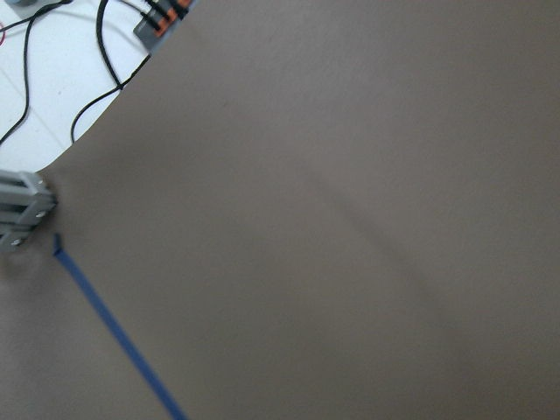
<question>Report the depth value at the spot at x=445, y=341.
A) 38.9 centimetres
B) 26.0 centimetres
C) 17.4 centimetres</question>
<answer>B</answer>
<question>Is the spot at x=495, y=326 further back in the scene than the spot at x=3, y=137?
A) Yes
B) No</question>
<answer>B</answer>
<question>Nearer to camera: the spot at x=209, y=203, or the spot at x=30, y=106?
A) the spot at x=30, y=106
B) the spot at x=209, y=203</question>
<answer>B</answer>
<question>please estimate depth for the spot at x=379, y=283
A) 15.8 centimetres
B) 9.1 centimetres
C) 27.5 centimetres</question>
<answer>C</answer>
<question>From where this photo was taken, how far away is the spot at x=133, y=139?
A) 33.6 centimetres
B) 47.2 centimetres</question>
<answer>A</answer>
